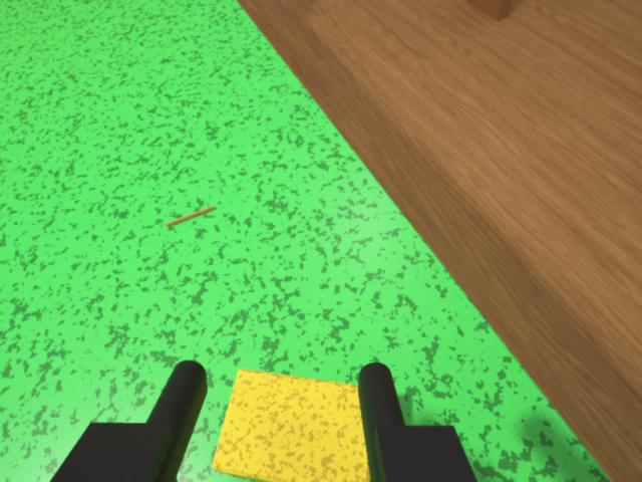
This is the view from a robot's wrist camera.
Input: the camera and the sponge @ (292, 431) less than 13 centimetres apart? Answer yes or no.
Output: no
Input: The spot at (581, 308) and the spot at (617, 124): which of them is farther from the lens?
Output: the spot at (617, 124)
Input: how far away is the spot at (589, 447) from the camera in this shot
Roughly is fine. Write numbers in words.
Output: one hundred centimetres
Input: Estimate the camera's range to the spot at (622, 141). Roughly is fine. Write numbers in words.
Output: one hundred fifty-one centimetres
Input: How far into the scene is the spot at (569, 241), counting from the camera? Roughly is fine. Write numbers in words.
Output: one hundred thirty-one centimetres
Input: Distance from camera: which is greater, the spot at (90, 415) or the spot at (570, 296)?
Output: the spot at (570, 296)
